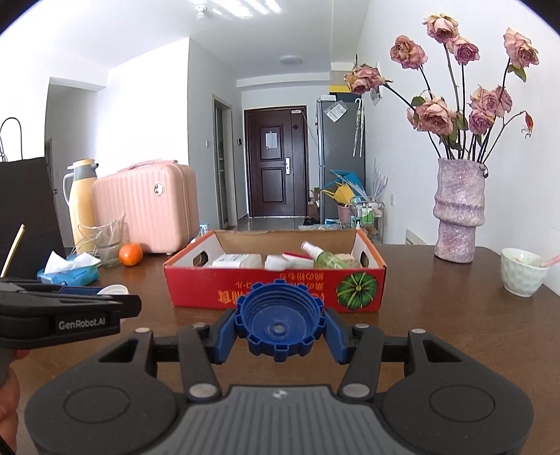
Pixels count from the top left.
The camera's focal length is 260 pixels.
Between pixel [215, 274] and pixel [416, 352], the one closer to the camera is pixel [416, 352].
Pixel [419, 322] appears at a camera distance of 12.6 inches.
The depth at pixel [469, 188] is 17.6 inches.
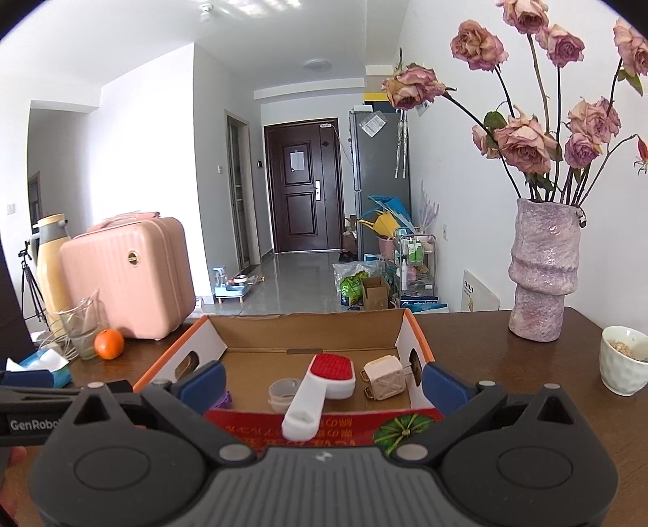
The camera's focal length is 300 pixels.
Between pixel [327, 40] and pixel [468, 153], the one closer to the camera is pixel [468, 153].
Pixel [506, 328] appears at a camera distance of 19.5 inches.
The depth at pixel [188, 135] is 91.5 inches.
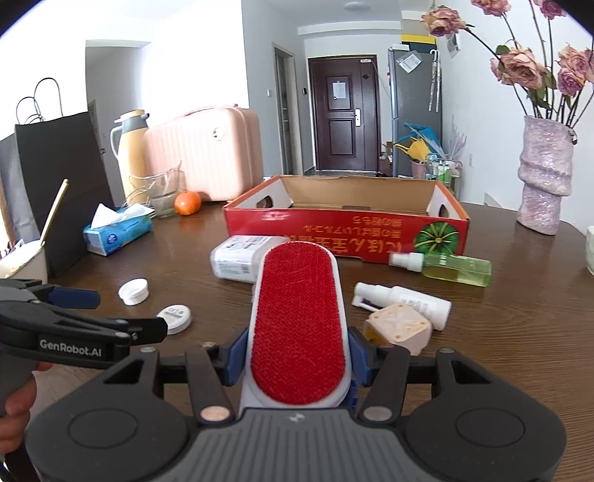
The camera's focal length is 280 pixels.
Between pixel [232, 356] and pixel [403, 208], the one closer to the camera is pixel [232, 356].
Pixel [303, 391] appears at a camera distance of 4.1 inches.
The depth at pixel [195, 65] is 91.9 inches.
